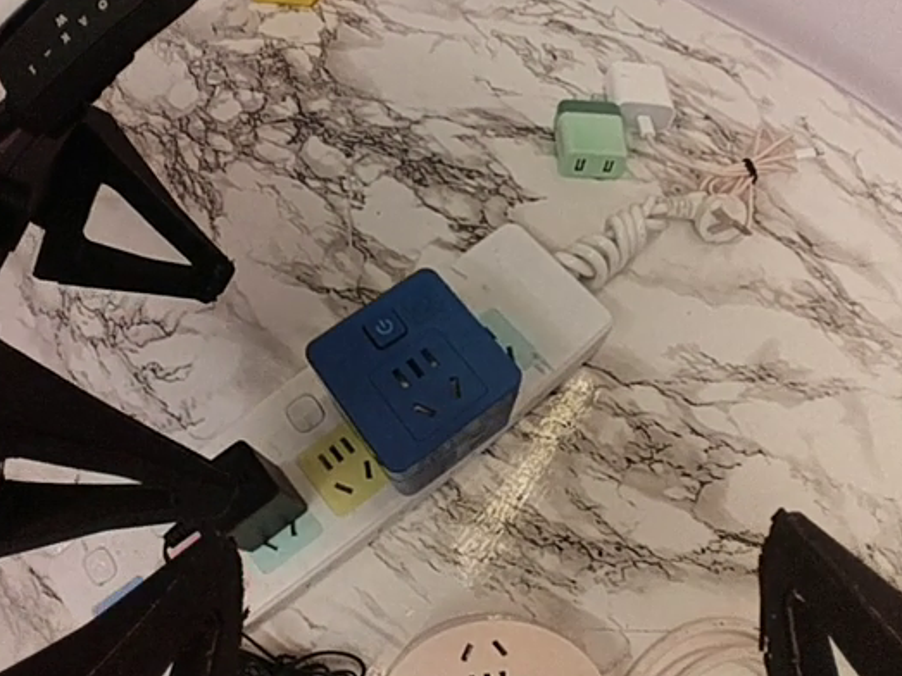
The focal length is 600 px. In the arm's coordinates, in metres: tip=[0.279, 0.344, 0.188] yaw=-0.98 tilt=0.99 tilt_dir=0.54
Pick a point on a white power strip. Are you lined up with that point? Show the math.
White power strip: pixel (542, 316)
Spot straight below the gripper: (466, 582)
Error right in the image ≈ 0.036 m
Error up in the image ≈ 0.123 m
Image right, in the arm's axes = (cos(yaw), sin(yaw)) = (cos(-0.98), sin(-0.98)) = (0.557, -0.830)
Image up, in the arm's axes = (-sin(yaw), cos(yaw)) = (0.830, 0.557)
Move = error right × image right + error up × image up = 0.036 × (0.557, -0.830) + 0.123 × (0.830, 0.557) = (0.122, 0.039) m
Goal = tip + move = (0.279, 0.344) + (0.122, 0.039) = (0.401, 0.383) m
Distance to move = √(0.122² + 0.039²) = 0.128 m
Lined up (within 0.02 m)? 0.128 ≥ 0.02, so no
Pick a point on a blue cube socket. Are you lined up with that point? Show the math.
Blue cube socket: pixel (423, 381)
Spot straight below the gripper: (466, 582)
Error right in the image ≈ -0.017 m
Error up in the image ≈ 0.068 m
Image right, in the arm's axes = (cos(yaw), sin(yaw)) = (cos(-0.98), sin(-0.98)) = (0.557, -0.830)
Image up, in the arm's axes = (-sin(yaw), cos(yaw)) = (0.830, 0.557)
Move = error right × image right + error up × image up = -0.017 × (0.557, -0.830) + 0.068 × (0.830, 0.557) = (0.047, 0.052) m
Goal = tip + move = (0.279, 0.344) + (0.047, 0.052) = (0.326, 0.396) m
Distance to move = √(0.047² + 0.052²) = 0.070 m
Lined up (within 0.02 m)? 0.070 ≥ 0.02, so no
